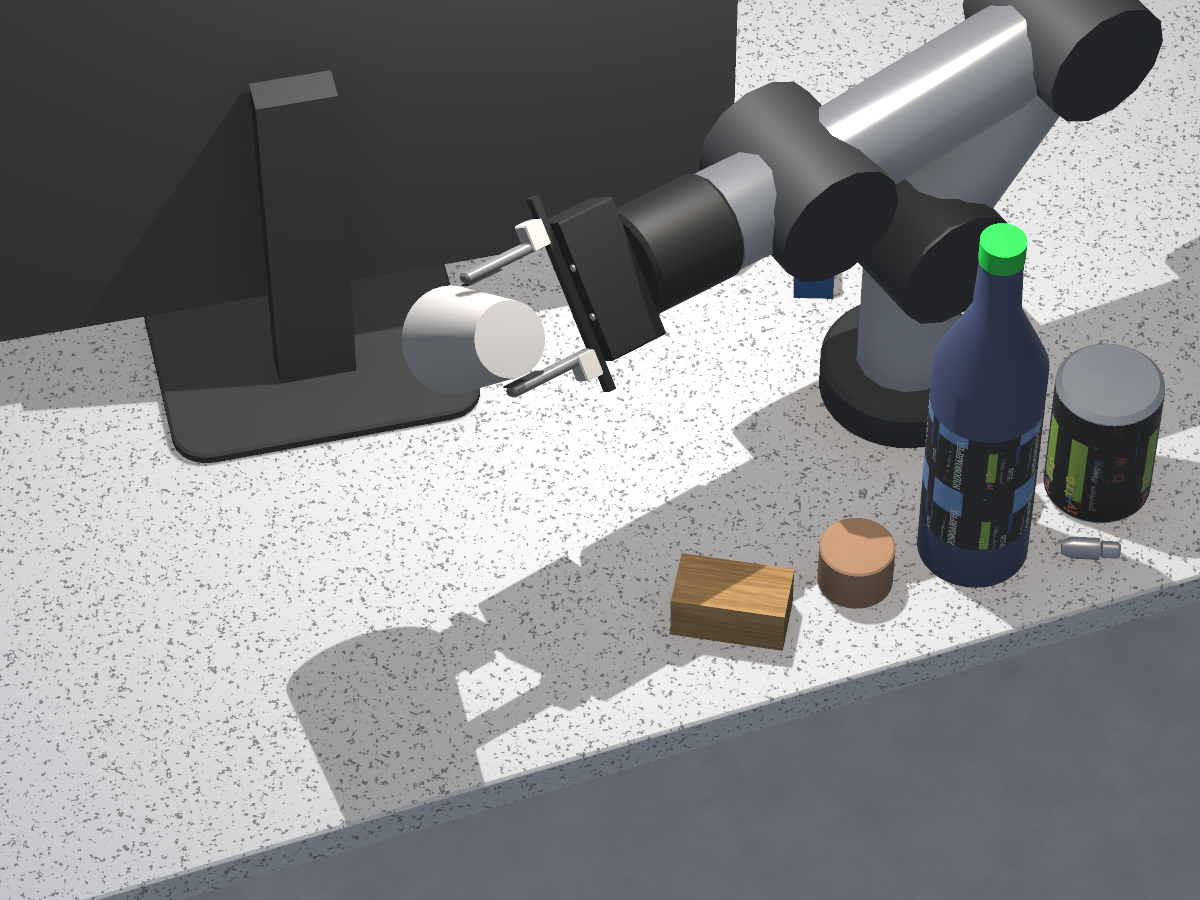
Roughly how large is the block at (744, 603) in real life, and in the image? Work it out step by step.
Physical size ≈ 7.9 cm
Edges: (672, 593), (790, 610)
Size in pixels = √((790 - 672)² + (610 - 593)²) = 119 px
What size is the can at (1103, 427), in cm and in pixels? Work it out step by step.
Physical size ≈ 12.6 cm
Edges: (1090, 521), (1116, 344)
Size in pixels = √((1116 - 1090)² + (521 - 344)²) = 179 px
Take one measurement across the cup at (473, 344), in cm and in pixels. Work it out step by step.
Physical size ≈ 6.2 cm
Edges: (473, 290), (473, 389)
Size in pixels = 389 - 290 = 99 px
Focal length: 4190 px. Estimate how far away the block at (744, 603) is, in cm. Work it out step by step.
Depth = focal length × physical size / size in pixels = 4190 × 7.9 / 119 = 278.2 cm
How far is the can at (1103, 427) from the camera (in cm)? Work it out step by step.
Depth = focal length × physical size / size in pixels = 4190 × 12.6 / 179 = 294.9 cm
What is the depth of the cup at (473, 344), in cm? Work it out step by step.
Depth = focal length × physical size / size in pixels = 4190 × 6.2 / 99 = 262.4 cm
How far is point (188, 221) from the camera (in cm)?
284.9
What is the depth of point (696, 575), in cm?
280.5
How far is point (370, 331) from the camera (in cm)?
298.6
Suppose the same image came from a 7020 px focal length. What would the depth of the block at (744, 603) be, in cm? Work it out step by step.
Depth = focal length × physical size / size in pixels = 7020 × 7.9 / 119 = 466.0 cm
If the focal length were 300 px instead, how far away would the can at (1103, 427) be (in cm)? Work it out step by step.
Depth = focal length × physical size / size in pixels = 300 × 12.6 / 179 = 21.1 cm
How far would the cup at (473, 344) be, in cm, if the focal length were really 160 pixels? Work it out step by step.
Depth = focal length × physical size / size in pixels = 160 × 6.2 / 99 = 10.0 cm
